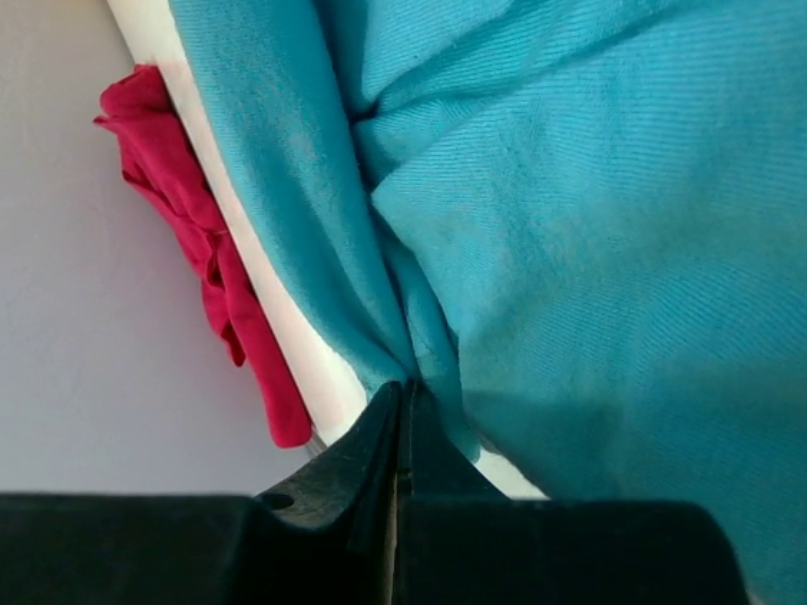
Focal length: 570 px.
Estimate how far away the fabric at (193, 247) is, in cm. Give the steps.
Real size ≈ 31.5 cm
Edges: (120, 80), (280, 447)
Apparent size = √((280 - 120)² + (447 - 80)²) = 400 px
Depth = focal length · real size / apparent size = 570 · 31.5 / 400 = 44.9 cm
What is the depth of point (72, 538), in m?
0.032
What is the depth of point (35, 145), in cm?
49.9
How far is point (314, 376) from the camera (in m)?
0.389
